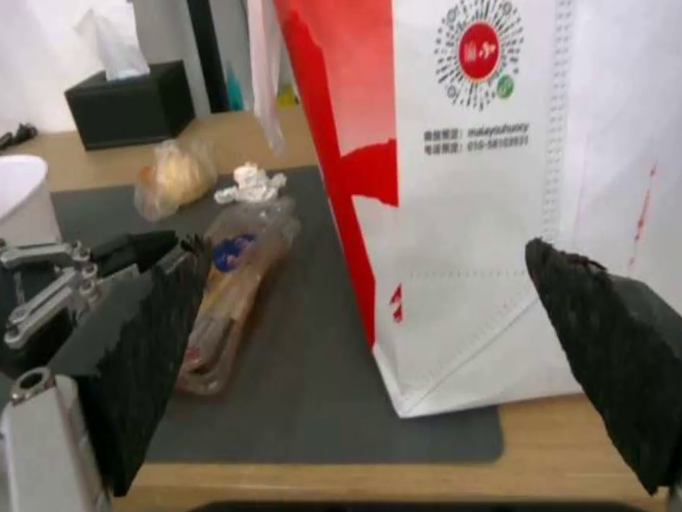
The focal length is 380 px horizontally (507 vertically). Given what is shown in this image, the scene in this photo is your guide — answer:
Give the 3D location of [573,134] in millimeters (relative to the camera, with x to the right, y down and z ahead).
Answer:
(131, -51, 213)

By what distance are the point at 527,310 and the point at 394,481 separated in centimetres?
12.4

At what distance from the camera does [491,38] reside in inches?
7.90

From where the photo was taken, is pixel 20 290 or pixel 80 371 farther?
pixel 20 290

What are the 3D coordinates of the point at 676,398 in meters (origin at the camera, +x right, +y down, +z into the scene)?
(0.064, 0.020, 0.073)

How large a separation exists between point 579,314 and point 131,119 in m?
0.858

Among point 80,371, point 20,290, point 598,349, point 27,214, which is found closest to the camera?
point 80,371

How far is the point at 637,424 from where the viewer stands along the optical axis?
0.082 m

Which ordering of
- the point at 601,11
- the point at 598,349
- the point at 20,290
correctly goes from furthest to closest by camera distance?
the point at 20,290, the point at 601,11, the point at 598,349

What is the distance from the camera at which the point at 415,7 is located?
0.198 metres

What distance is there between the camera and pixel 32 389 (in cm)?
6.7

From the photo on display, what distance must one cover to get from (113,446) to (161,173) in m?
0.534

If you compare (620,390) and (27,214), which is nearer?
(620,390)

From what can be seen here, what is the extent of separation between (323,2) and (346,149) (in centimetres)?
6.7

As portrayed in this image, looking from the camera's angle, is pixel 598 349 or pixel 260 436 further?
pixel 260 436

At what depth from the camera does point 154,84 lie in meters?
0.737

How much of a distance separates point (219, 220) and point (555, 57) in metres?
0.367

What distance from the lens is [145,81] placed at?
2.428 feet

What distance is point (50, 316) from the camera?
0.825 feet

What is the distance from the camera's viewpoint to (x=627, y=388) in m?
0.084

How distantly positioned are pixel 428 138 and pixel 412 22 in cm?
4.8

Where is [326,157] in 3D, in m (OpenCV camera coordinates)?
(-0.011, -0.054, 0.279)

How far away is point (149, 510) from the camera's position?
291 millimetres
